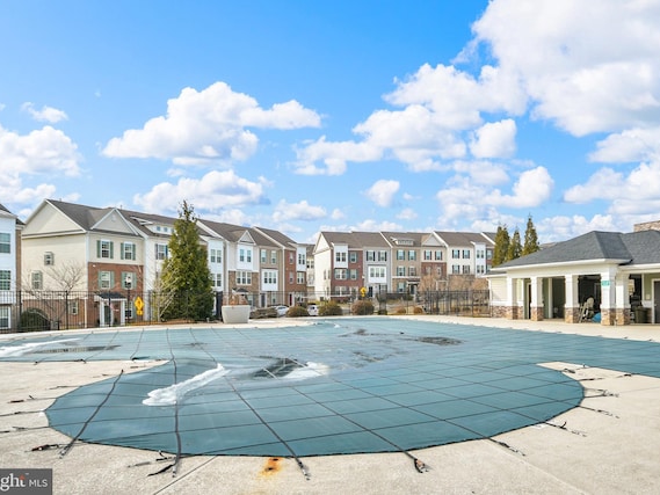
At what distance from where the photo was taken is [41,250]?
40127mm

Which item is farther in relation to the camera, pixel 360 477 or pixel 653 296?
pixel 653 296

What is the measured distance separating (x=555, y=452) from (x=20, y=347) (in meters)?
16.6

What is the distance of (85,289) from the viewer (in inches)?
1501

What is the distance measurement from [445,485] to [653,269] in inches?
879

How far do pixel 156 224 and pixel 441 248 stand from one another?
4015 cm

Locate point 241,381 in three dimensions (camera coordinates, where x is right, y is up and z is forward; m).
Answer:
(-1.67, -2.55, 10.08)

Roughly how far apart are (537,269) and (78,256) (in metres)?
31.0

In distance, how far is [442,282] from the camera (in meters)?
64.0

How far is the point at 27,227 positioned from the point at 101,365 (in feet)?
112

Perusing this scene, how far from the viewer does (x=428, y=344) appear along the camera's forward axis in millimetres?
16566

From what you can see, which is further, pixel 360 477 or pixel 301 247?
pixel 301 247

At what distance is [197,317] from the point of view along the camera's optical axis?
29.3m

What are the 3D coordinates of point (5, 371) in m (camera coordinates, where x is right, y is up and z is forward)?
(-7.00, -2.68, 11.60)

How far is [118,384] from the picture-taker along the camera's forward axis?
31.4ft

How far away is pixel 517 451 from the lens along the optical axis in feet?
18.9

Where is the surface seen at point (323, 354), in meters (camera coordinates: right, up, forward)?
(-0.18, -2.87, 14.22)

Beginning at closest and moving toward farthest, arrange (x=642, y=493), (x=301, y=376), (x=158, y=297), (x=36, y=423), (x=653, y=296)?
(x=642, y=493) < (x=36, y=423) < (x=301, y=376) < (x=653, y=296) < (x=158, y=297)

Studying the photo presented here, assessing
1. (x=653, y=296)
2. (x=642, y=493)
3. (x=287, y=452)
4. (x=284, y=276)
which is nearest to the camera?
(x=642, y=493)

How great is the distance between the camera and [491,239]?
74.3 meters

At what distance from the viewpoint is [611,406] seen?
7.85m

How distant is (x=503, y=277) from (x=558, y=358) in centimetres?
1867

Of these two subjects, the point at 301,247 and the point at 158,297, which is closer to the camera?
the point at 158,297
